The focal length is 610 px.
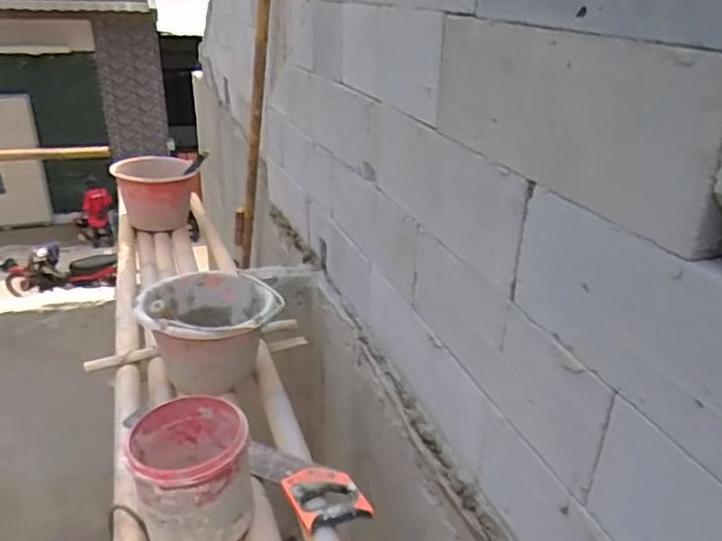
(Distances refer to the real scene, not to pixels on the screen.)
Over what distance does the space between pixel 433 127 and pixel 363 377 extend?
2.283 ft

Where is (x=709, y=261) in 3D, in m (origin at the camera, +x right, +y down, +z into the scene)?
(0.346, -0.009, 0.597)

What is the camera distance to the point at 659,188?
63.6cm

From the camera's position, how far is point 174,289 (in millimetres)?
1412

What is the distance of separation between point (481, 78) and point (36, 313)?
1423 mm

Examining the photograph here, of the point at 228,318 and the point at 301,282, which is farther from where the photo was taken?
the point at 301,282

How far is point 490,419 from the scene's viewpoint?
1064mm

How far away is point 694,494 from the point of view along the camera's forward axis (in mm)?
640

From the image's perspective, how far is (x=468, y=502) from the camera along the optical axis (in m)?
1.101

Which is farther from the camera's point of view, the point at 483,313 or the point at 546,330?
the point at 483,313

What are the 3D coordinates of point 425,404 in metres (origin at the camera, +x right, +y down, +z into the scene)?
(0.136, 0.282, 1.288)

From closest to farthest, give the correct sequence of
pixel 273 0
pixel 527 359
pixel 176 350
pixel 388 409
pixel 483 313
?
pixel 527 359 < pixel 483 313 < pixel 176 350 < pixel 388 409 < pixel 273 0

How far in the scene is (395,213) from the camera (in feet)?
4.345

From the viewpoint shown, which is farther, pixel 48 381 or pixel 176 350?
pixel 48 381

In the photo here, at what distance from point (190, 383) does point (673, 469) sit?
0.967 m

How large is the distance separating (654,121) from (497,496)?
69.9cm

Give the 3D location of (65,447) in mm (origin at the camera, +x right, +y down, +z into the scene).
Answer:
(-917, 550, 1942)

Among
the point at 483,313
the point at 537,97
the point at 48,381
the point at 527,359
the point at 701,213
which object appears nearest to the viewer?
the point at 701,213

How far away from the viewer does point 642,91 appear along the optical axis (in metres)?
0.639

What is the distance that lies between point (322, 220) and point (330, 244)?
9.4cm

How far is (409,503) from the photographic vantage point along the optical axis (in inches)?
51.26

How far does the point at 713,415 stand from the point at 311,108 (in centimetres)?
148.1

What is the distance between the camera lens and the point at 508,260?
0.932m
